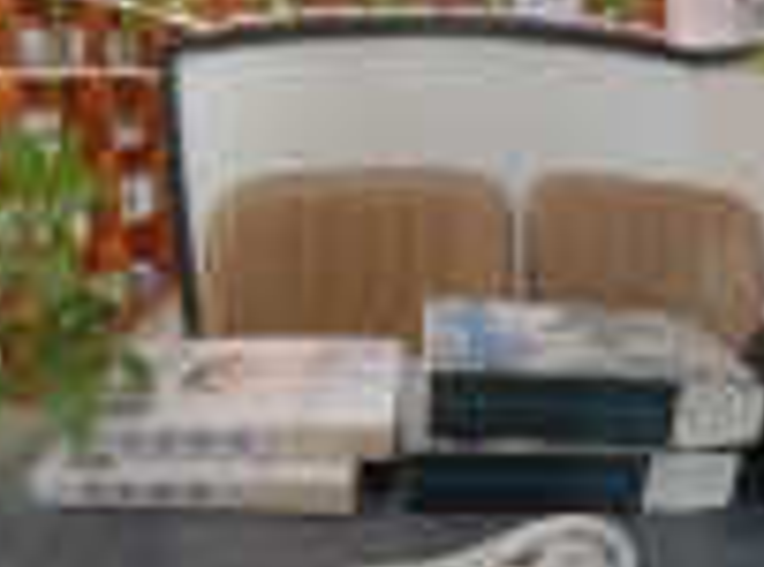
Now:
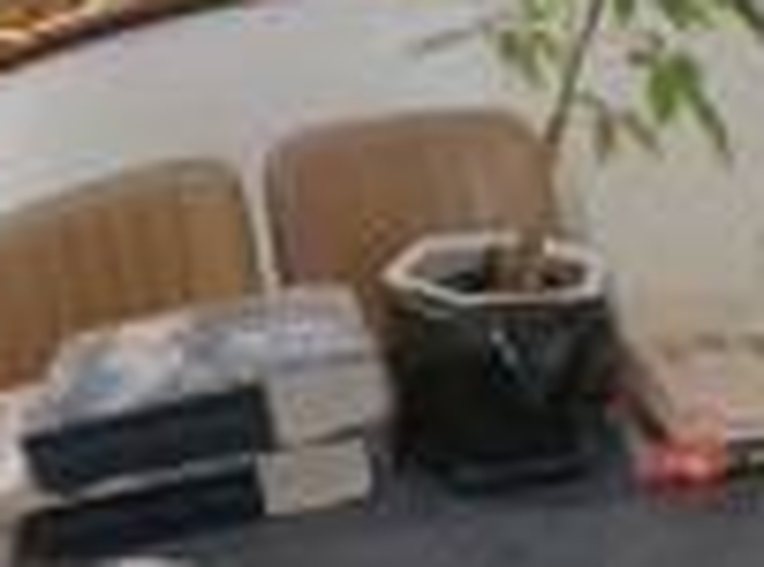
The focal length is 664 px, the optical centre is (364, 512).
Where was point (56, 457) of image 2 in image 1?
[461, 404]
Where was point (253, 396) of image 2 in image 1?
[668, 394]
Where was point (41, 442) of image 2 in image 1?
[454, 384]
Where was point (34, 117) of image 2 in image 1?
[263, 97]
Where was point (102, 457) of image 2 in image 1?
[508, 415]
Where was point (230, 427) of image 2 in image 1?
[638, 417]
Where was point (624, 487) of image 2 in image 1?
out of view
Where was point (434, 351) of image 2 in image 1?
out of view
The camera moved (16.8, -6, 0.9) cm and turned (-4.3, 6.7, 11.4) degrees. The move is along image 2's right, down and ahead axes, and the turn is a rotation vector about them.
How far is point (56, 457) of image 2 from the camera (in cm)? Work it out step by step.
In image 1: (461, 404)
Lens distortion: too large to triangulate
Depth ≈ 33.6 cm
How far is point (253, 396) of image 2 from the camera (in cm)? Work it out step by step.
In image 1: (668, 394)
Lens distortion: too large to triangulate
Depth ≈ 33.8 cm
